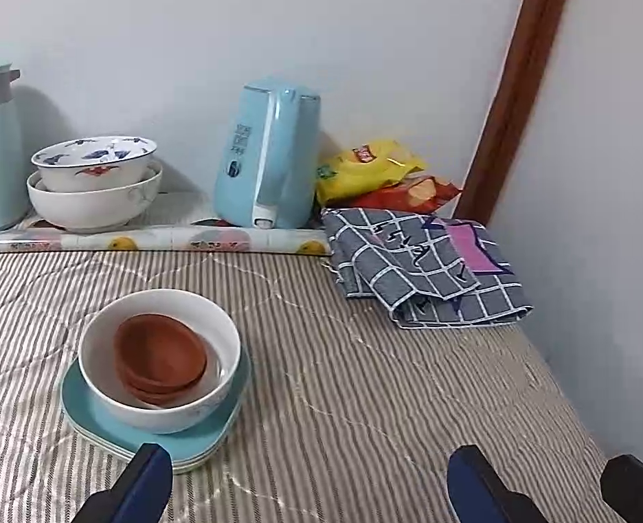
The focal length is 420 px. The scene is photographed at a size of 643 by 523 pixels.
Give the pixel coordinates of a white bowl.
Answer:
[163, 404]

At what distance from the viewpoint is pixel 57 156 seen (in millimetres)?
526

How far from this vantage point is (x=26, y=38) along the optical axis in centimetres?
46.2

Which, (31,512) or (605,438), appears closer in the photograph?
(31,512)

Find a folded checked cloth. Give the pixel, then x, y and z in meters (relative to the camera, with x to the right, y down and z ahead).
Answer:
(427, 273), at (0.139, 0.014, 0.543)

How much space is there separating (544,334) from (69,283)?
0.72 m

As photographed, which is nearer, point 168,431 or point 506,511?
point 506,511

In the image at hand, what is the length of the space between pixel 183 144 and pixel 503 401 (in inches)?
23.21

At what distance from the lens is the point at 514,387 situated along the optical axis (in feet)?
1.46

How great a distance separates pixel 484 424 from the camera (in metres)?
0.38

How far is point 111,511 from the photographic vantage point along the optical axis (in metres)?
0.07

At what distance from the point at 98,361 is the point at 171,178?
458 millimetres

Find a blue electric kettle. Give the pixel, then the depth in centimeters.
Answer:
(266, 163), 48.7 centimeters

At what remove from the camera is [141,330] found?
301 mm

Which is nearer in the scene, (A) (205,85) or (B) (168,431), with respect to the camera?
(B) (168,431)

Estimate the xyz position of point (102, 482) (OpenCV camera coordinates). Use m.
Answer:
(-0.163, 0.156, 0.248)

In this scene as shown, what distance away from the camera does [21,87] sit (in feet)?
1.64

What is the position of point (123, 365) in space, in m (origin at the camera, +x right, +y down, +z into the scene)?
(-0.138, 0.069, 0.264)

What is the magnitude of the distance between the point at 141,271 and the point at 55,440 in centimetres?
24.3

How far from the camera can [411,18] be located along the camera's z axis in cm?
62.2
